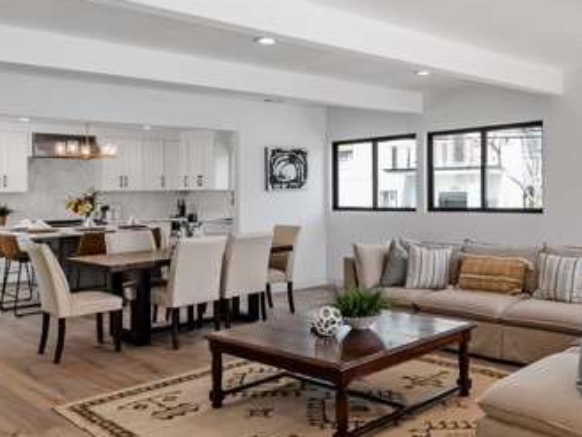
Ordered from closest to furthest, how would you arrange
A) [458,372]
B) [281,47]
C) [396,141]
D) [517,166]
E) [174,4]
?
[174,4], [458,372], [281,47], [517,166], [396,141]

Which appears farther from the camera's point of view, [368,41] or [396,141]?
[396,141]

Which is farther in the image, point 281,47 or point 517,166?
point 517,166

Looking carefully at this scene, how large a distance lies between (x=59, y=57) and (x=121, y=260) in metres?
1.72

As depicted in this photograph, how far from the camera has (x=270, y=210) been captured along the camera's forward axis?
8109mm

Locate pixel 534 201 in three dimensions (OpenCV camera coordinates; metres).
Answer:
(2.63, -0.18, 6.50)

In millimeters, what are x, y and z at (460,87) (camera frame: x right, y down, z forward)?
(1963, -1512, 7067)

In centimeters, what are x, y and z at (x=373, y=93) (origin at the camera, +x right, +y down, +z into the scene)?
(94, -141, 702)

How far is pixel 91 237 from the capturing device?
7055 millimetres

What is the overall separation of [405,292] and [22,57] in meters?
3.37

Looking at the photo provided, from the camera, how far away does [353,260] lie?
562 centimetres

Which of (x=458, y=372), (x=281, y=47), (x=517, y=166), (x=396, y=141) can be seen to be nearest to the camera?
(x=458, y=372)

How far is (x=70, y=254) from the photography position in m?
8.19

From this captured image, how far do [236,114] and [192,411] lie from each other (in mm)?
4435

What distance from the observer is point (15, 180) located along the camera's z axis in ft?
31.1

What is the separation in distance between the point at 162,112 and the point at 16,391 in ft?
10.8

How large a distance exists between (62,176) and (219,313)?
5.28 m

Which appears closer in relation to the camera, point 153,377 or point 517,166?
point 153,377

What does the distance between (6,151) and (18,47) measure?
5.04 meters

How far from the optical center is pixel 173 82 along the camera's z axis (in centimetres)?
560

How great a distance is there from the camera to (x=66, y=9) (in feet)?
13.9

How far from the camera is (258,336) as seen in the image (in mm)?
3749

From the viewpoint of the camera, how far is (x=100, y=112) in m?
6.37
